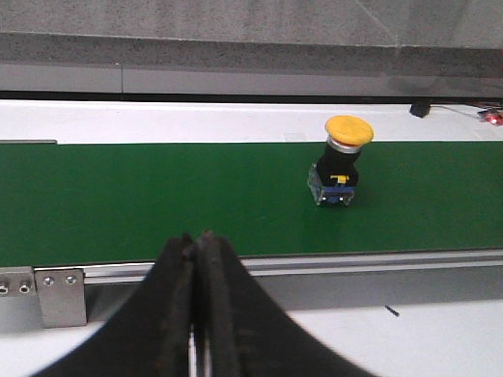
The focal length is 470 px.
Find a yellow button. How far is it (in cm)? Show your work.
Location: (349, 130)
Opposite edges: (327, 131), (373, 131)
Apparent size = 373 − 327 = 46 px
Actual size ≈ 3.7 cm
Distance = focal length × actual size / apparent size = 470 × 3.7 / 46 = 37.8 cm
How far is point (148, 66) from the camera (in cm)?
62.9
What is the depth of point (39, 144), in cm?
45.5
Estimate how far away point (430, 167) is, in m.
0.470
